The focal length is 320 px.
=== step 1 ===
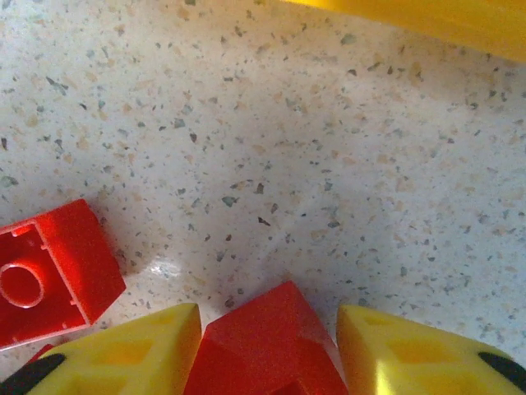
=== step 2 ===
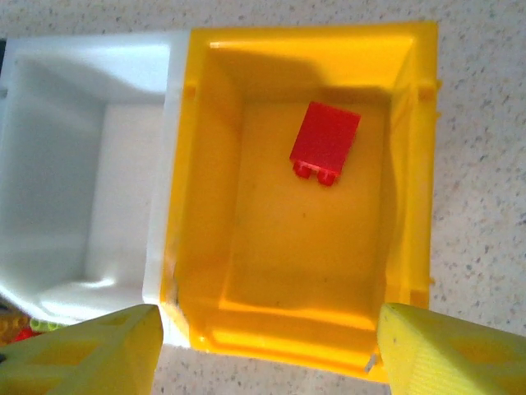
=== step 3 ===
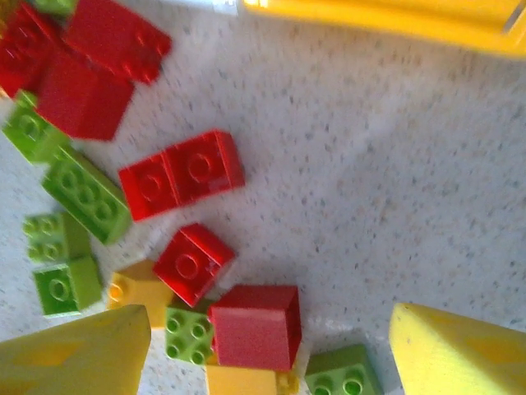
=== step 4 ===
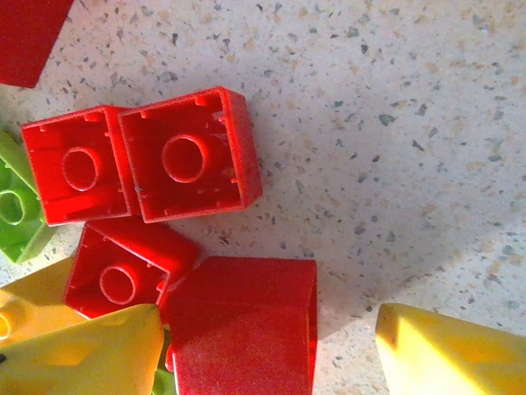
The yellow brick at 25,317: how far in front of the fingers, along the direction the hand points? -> 0.7 cm
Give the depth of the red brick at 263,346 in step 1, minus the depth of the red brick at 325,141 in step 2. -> -10.9 cm
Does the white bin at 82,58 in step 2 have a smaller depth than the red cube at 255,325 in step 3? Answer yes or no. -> no
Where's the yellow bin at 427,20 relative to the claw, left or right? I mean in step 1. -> right
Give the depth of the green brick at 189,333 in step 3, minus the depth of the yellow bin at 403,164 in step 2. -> 2.6 cm
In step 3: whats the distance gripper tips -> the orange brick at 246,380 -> 8.9 cm
